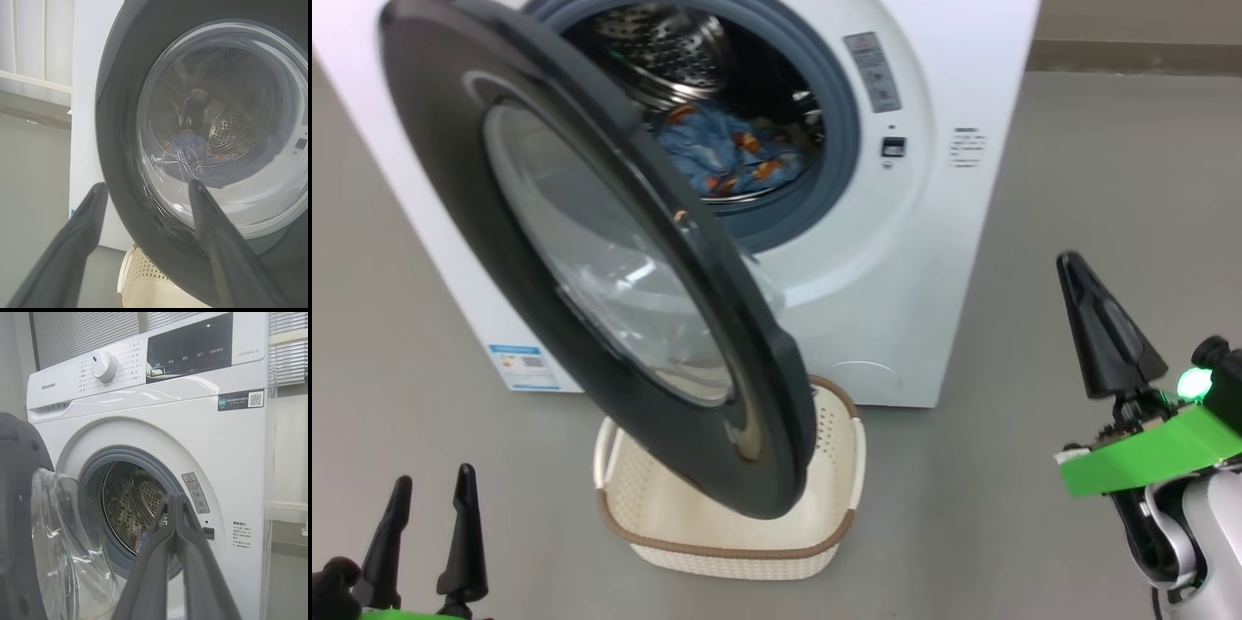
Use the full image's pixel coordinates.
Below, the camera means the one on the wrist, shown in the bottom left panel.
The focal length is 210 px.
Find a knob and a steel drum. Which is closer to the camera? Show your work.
Knob: at (104, 367), depth ≈ 41.4 cm
Steel drum: at (130, 504), depth ≈ 87.7 cm
Comparison: 41.4 < 87.7
Answer: knob
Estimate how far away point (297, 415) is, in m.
1.093
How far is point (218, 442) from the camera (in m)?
0.335
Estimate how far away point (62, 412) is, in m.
0.492
